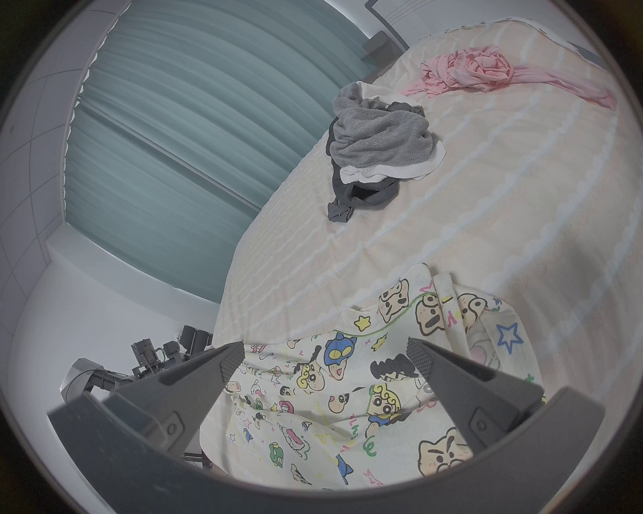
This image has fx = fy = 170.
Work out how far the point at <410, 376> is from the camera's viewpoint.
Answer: roughly 11.7 cm
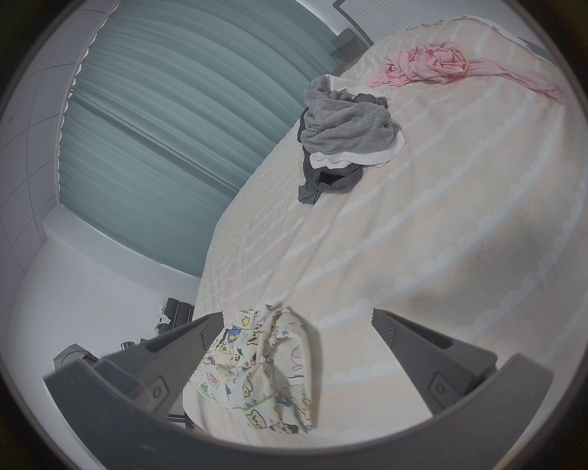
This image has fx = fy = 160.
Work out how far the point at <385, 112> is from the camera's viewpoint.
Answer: roughly 20.3 cm
